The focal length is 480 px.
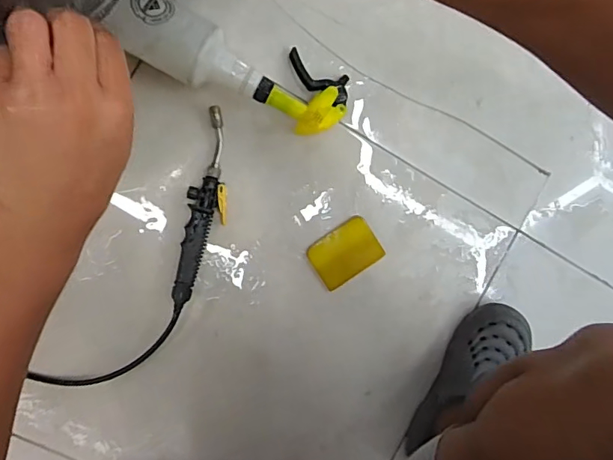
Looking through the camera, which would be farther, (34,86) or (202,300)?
(202,300)

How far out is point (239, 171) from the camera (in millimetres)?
664

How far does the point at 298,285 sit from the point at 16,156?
47.4cm

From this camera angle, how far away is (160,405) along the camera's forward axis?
0.689m

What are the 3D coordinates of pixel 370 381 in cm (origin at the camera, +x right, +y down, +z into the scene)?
(9.5, 22.4, 70.0)

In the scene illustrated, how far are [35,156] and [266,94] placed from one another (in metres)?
0.399

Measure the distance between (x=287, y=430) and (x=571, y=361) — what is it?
1.554ft

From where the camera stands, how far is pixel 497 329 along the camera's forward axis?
26.03 inches

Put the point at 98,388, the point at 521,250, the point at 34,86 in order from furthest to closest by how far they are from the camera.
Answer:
the point at 521,250 > the point at 98,388 > the point at 34,86

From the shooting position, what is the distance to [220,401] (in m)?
0.705

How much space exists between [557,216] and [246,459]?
59.3 centimetres

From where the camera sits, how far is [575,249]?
71.6cm

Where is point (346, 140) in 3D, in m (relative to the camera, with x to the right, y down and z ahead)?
(0.057, -0.125, 0.666)

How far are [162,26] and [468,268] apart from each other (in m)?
0.530

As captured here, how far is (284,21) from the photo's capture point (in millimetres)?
647

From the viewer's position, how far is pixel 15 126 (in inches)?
9.61

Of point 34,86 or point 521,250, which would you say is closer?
point 34,86

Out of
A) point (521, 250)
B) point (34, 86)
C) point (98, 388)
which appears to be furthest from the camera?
point (521, 250)

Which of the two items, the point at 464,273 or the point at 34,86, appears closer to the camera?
the point at 34,86

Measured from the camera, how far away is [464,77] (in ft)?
2.231

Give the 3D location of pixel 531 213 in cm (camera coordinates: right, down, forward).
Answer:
(34.0, -2.4, 71.6)

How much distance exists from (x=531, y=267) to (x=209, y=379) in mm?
509

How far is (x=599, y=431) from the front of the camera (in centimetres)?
32.2
